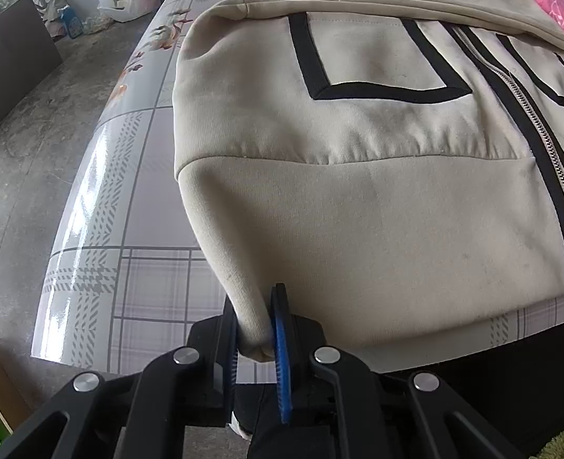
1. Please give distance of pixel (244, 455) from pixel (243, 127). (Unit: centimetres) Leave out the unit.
57.0
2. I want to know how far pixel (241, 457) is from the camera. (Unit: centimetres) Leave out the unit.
48.1
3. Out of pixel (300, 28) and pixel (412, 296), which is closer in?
pixel (412, 296)
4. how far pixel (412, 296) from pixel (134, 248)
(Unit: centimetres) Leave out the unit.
12.8
